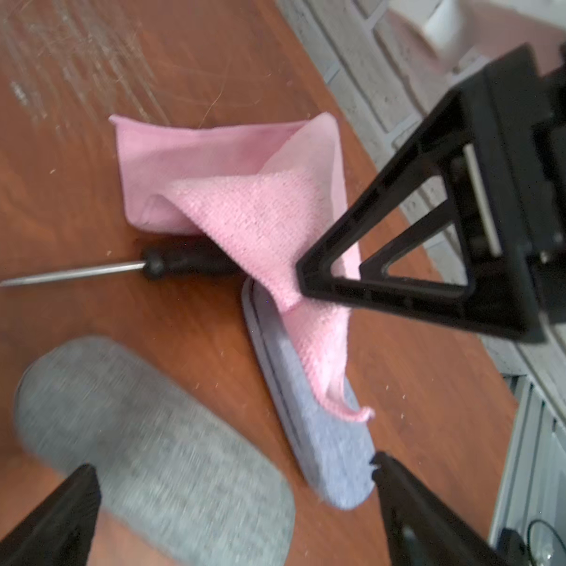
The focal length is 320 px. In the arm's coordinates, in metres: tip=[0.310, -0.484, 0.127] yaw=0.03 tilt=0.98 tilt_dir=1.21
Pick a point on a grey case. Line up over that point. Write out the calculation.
Grey case: pixel (148, 441)
Going straight down, the gripper lands at: (167, 452)
Error right in the image ≈ -0.010 m
Error up in the image ≈ 0.004 m
Image right, in the arm's axes = (cos(yaw), sin(yaw)) = (cos(0.03), sin(0.03)) = (1.000, 0.030)
Image up, in the arm's axes = (-sin(yaw), cos(yaw)) = (-0.030, 1.000)
Move = error right × image right + error up × image up = -0.010 × (1.000, 0.030) + 0.004 × (-0.030, 1.000) = (-0.010, 0.004) m
New position = tip + move = (0.310, -0.484) + (-0.010, 0.004) = (0.300, -0.480) m
Length of the move = √((-0.010)² + 0.004²) = 0.011 m
Already lined up (within 0.02 m)? 0.011 < 0.02, so yes
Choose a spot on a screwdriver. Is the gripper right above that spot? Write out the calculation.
Screwdriver: pixel (88, 272)
Going straight down, the gripper lands at: (167, 452)
Error right in the image ≈ -0.049 m
Error up in the image ≈ 0.091 m
Image right, in the arm's axes = (cos(yaw), sin(yaw)) = (cos(0.03), sin(0.03)) = (1.000, 0.030)
Image up, in the arm's axes = (-sin(yaw), cos(yaw)) = (-0.030, 1.000)
Move = error right × image right + error up × image up = -0.049 × (1.000, 0.030) + 0.091 × (-0.030, 1.000) = (-0.052, 0.090) m
New position = tip + move = (0.310, -0.484) + (-0.052, 0.090) = (0.258, -0.394) m
Length of the move = √((-0.052)² + 0.090²) = 0.104 m
Lined up (within 0.02 m)? 0.104 ≥ 0.02, so no
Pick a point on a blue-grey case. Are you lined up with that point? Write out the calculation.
Blue-grey case: pixel (315, 432)
Going straight down, the gripper lands at: (167, 452)
Error right in the image ≈ 0.101 m
Error up in the image ≈ 0.008 m
Image right, in the arm's axes = (cos(yaw), sin(yaw)) = (cos(0.03), sin(0.03)) = (1.000, 0.030)
Image up, in the arm's axes = (-sin(yaw), cos(yaw)) = (-0.030, 1.000)
Move = error right × image right + error up × image up = 0.101 × (1.000, 0.030) + 0.008 × (-0.030, 1.000) = (0.101, 0.011) m
New position = tip + move = (0.310, -0.484) + (0.101, 0.011) = (0.411, -0.473) m
Length of the move = √(0.101² + 0.011²) = 0.102 m
Lined up (within 0.02 m)? 0.102 ≥ 0.02, so no
